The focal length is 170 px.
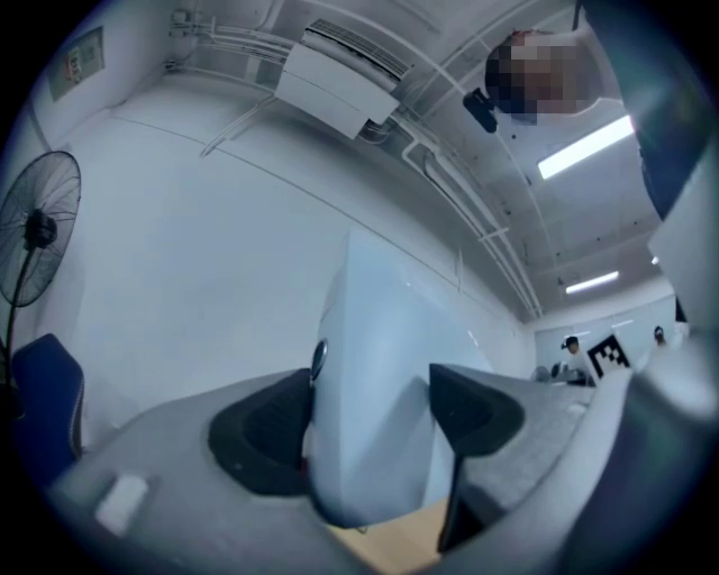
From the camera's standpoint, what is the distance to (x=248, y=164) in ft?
2.859

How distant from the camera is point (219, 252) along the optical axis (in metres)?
0.688

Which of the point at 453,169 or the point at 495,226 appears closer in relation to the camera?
the point at 453,169

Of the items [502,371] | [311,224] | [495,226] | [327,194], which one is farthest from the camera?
[502,371]

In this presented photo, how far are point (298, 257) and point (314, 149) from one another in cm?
109.4

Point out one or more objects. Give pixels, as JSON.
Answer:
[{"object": "folder", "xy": [376, 382]}]

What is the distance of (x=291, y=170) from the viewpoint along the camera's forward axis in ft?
3.439

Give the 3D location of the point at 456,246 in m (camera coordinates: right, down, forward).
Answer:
(1.228, -0.523, 2.104)

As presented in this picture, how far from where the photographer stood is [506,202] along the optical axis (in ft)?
6.863

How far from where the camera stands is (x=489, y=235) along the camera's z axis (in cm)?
166.2

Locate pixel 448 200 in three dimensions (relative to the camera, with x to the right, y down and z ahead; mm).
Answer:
(828, -847, 1492)

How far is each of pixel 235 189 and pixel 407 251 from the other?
1.359m

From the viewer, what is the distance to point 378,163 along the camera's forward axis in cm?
170.8

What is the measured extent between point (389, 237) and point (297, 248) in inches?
30.27

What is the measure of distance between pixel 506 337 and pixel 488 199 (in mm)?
2318

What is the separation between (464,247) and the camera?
7.387ft

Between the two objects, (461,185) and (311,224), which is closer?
(311,224)

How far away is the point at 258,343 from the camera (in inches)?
27.32
